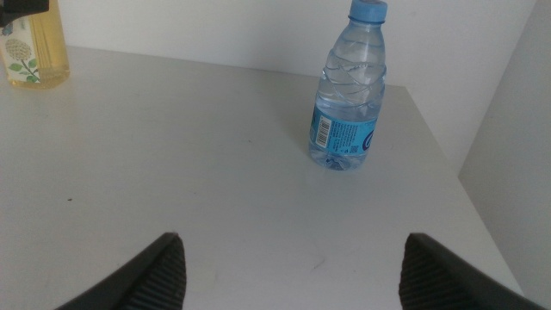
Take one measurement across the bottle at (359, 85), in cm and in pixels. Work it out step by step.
Actual size ≈ 6.1 cm
Edge pixels: (321, 76), (383, 91)
Apparent size = √((383 - 321)² + (91 - 76)²) = 64 px
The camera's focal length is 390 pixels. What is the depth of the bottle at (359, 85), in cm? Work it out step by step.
Depth = focal length · actual size / apparent size = 390 · 6.1 / 64 = 37.2 cm
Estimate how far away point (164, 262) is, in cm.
9.8
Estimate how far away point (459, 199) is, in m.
0.403
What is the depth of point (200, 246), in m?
0.312
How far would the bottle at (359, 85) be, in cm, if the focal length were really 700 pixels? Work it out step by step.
Depth = focal length · actual size / apparent size = 700 · 6.1 / 64 = 66.7 cm
